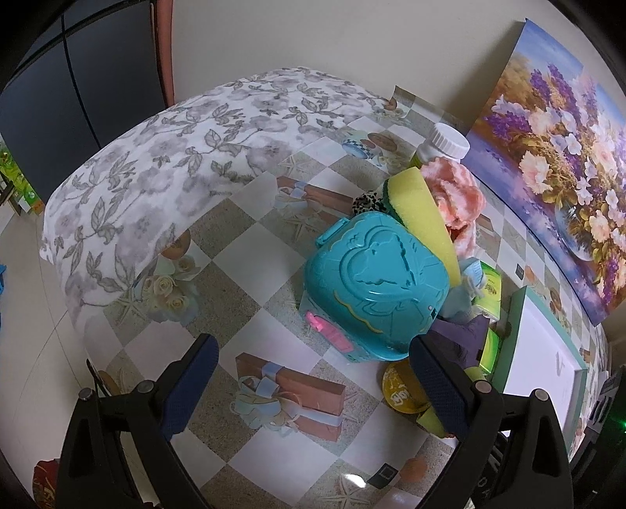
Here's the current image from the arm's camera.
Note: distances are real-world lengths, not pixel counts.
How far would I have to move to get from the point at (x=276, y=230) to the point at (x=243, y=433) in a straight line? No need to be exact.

Approximately 191 mm.

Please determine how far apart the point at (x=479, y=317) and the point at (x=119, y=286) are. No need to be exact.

Around 340 mm, point to point.

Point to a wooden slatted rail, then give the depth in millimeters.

I'd need a view that shows the wooden slatted rail, and this one doesn't.

